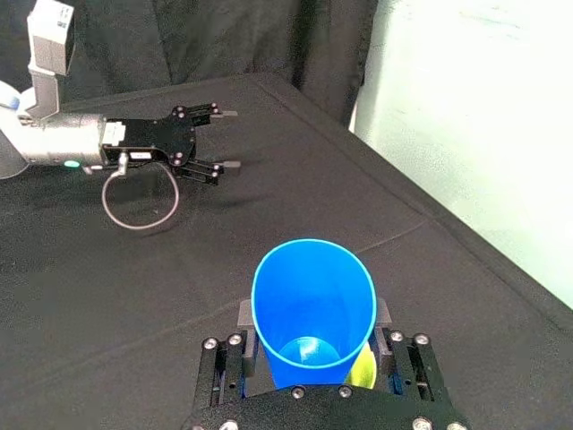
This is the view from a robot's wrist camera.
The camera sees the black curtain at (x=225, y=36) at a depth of 768 mm.
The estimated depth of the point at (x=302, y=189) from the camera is 511 mm.
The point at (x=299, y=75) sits 892 mm from the camera.
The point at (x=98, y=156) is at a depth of 377 mm.
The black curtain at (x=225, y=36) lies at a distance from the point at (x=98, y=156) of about 519 mm.
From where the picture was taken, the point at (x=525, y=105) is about 606 mm away.
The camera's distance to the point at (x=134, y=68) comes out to 729 mm.
